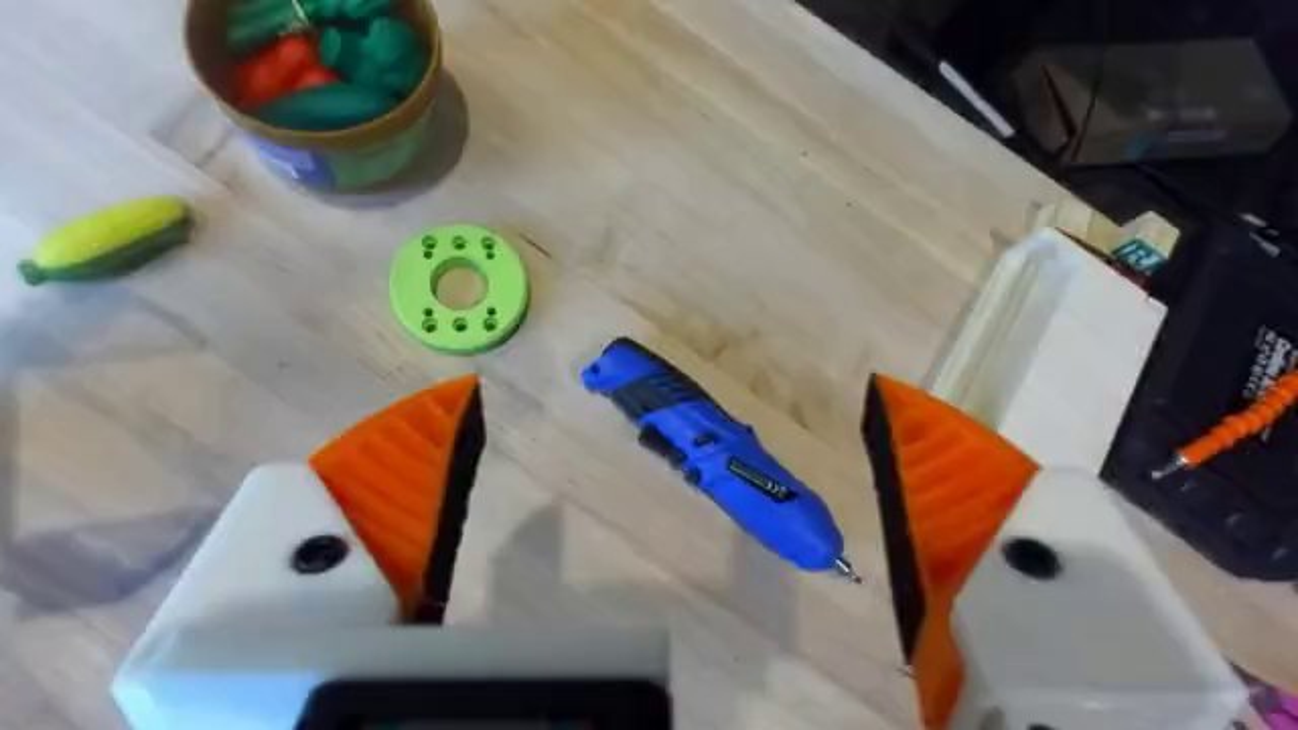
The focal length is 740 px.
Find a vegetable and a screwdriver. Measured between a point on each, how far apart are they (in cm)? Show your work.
Vegetable: at (106, 240), depth ≈ 44.3 cm
Screwdriver: at (708, 457), depth ≈ 47.3 cm
Difference across the image ≈ 38.6 cm
Depth difference = 47.3 - 44.3 = 3.0 cm
Straight-line distance = √(difference across the image² + depth difference²) = √(38.6² + 3.0²) = 38.7 cm
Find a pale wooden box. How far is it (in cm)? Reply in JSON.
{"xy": [1055, 347], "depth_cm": 53.1}
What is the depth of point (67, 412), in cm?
44.4
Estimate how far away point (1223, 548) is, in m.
0.539
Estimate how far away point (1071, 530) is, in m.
0.125
